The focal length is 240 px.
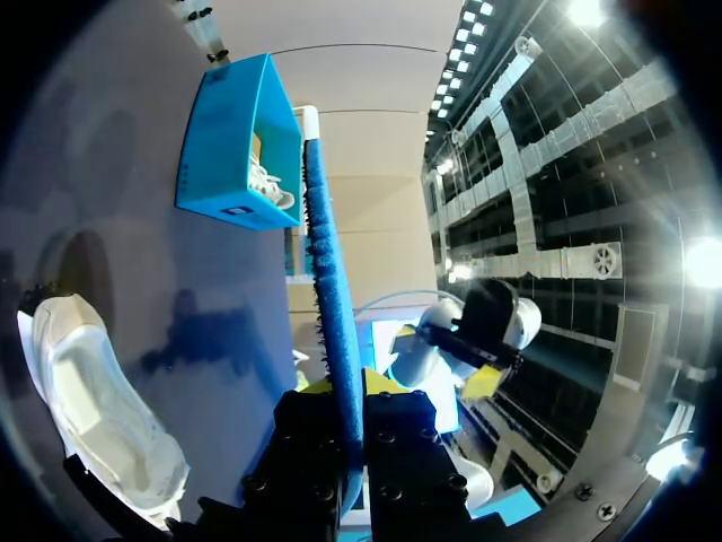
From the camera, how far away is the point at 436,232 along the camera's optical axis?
7.128 metres

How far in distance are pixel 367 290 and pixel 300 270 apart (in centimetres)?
87.7

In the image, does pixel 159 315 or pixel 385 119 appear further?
pixel 385 119

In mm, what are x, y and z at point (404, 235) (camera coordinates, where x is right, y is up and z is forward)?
(484, 436, 2461)

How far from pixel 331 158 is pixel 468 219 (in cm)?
487.1

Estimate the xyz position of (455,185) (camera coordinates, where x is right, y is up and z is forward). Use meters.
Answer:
(2.820, 2.655, 6.206)

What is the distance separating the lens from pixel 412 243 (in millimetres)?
2447

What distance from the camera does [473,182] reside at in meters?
5.437

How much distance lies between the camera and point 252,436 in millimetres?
466

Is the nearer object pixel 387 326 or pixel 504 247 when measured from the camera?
pixel 387 326

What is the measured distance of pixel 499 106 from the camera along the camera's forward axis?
12.106ft

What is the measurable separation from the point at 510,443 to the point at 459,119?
873.6cm

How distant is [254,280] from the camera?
0.635 metres

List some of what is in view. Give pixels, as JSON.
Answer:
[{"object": "insole", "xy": [333, 283]}, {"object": "shoe", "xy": [103, 419]}]

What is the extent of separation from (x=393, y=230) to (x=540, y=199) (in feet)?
11.519

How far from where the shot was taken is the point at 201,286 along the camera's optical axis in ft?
1.217

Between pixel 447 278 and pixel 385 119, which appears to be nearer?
pixel 385 119

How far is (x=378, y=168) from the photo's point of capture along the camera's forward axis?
2491mm
